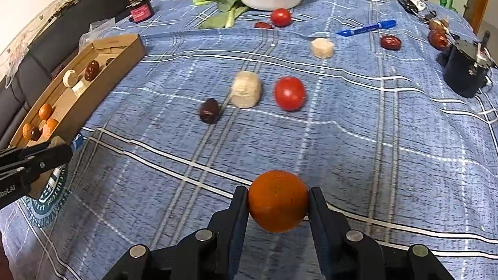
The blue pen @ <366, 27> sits 29.2 centimeters from the camera.
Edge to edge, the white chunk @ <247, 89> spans 3.0 centimeters.
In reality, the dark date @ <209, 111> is 2.4 centimeters wide.
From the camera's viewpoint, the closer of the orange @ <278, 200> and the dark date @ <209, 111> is the orange.
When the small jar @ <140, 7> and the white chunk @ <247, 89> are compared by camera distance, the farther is the small jar.
